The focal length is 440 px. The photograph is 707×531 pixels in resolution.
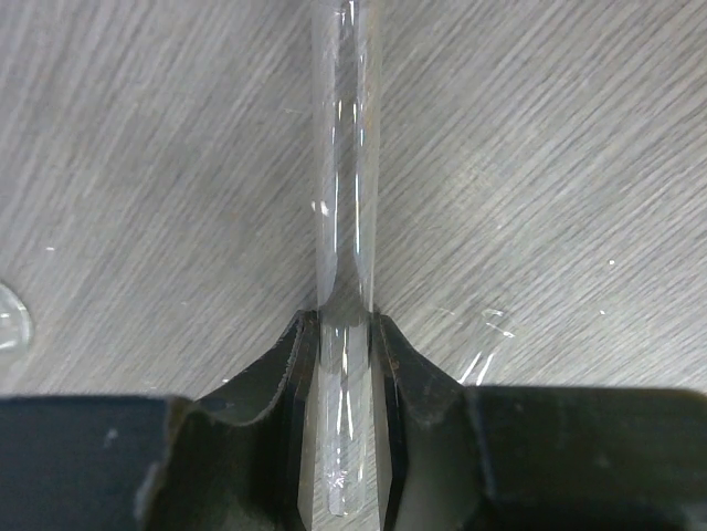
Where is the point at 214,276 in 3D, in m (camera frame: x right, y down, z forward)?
(-0.048, 0.003, 0.150)

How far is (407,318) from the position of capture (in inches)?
6.02

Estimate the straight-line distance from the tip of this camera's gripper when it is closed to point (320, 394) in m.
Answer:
0.035

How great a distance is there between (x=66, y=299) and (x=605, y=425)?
0.579 feet

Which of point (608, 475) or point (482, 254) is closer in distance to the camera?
point (608, 475)

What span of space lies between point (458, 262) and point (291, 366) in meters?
0.072

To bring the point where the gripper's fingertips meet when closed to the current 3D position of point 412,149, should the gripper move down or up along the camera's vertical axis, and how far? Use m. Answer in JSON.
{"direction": "up", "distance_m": 0.053}

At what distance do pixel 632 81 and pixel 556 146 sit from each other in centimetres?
2.5

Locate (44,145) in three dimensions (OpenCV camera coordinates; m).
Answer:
(-0.097, -0.038, 0.135)

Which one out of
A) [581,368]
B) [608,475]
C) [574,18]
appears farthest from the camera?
[581,368]

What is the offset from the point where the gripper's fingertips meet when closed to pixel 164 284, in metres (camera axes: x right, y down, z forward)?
(-0.064, -0.012, 0.004)

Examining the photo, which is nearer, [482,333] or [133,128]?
[133,128]

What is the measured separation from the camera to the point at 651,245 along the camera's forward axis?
5.39 inches

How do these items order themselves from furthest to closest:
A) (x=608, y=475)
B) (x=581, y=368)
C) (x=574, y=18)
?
(x=581, y=368) → (x=574, y=18) → (x=608, y=475)

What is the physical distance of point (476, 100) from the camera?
0.402 ft

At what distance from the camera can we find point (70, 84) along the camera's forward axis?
0.127 metres

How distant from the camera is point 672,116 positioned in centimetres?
12.1

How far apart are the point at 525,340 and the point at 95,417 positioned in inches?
5.76

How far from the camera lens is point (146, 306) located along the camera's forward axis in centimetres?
15.7

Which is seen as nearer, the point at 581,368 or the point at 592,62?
the point at 592,62

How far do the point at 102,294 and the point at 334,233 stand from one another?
89 mm

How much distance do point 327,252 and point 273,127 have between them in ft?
0.139

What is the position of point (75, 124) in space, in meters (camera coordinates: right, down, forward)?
(-0.085, -0.044, 0.131)

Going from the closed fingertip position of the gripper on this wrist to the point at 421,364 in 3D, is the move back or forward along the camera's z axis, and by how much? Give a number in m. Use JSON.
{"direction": "back", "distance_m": 0.053}

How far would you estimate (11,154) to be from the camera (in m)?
0.136

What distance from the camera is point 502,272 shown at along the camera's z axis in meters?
0.144

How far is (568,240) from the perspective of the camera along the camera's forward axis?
0.453ft
